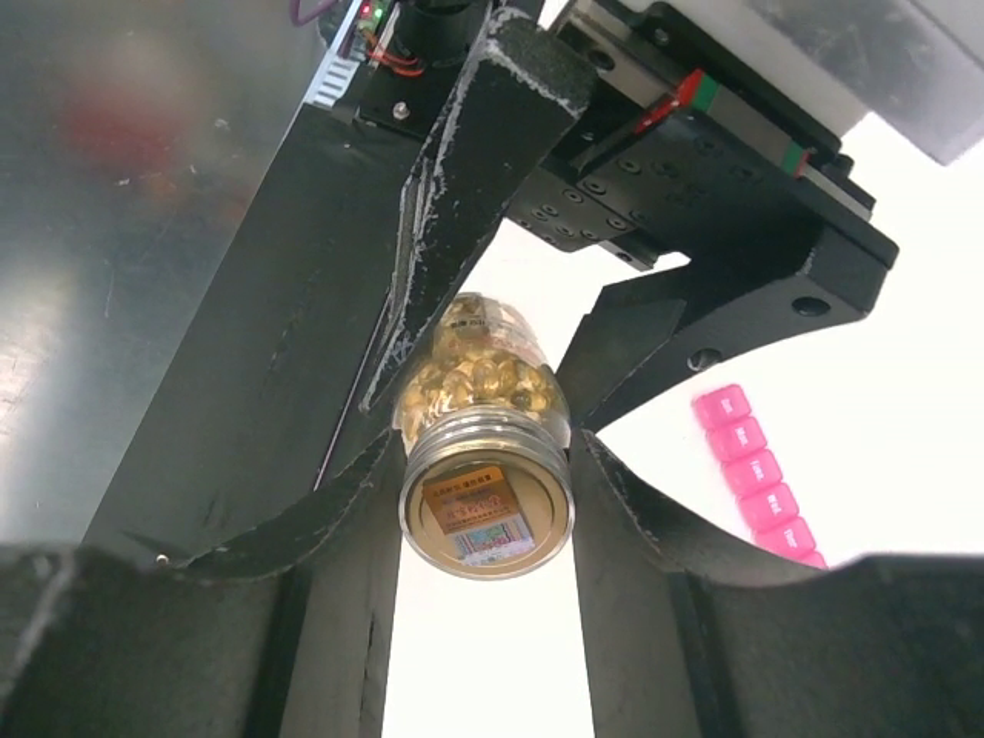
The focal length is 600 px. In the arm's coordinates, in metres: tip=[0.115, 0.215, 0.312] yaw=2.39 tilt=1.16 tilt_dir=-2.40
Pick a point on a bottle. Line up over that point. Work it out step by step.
Bottle: pixel (483, 415)
Spot straight below the gripper: (488, 447)
Offset right in the picture ≈ -0.003 m
Offset up in the picture ≈ 0.006 m
Picture right, in the arm's axes = (cos(yaw), sin(yaw)) = (cos(2.39), sin(2.39)) = (-0.731, 0.683)
Picture up, in the arm's axes = (-sin(yaw), cos(yaw)) = (-0.683, -0.731)
Move = offset right · picture right + offset up · picture up = -0.003 · (-0.731, 0.683) + 0.006 · (-0.683, -0.731) = (-0.002, -0.006) m
Goal = tip + move = (0.115, 0.215) + (-0.002, -0.006) = (0.113, 0.209) m
Length of the move = √((-0.002)² + (-0.006)²) = 0.006 m
Lined up before the move (within 0.02 m)? 0.006 < 0.02, so yes
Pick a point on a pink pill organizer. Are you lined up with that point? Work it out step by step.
Pink pill organizer: pixel (735, 438)
Spot straight below the gripper: (488, 447)
Offset right in the picture ≈ 0.245 m
Offset up in the picture ≈ 0.055 m
Picture right, in the arm's axes = (cos(yaw), sin(yaw)) = (cos(2.39), sin(2.39)) = (-0.731, 0.683)
Picture up, in the arm's axes = (-sin(yaw), cos(yaw)) = (-0.683, -0.731)
Move = offset right · picture right + offset up · picture up = 0.245 · (-0.731, 0.683) + 0.055 · (-0.683, -0.731) = (-0.217, 0.127) m
Goal = tip + move = (0.115, 0.215) + (-0.217, 0.127) = (-0.102, 0.342) m
Length of the move = √((-0.217)² + 0.127²) = 0.251 m
Lined up (within 0.02 m)? 0.251 ≥ 0.02, so no
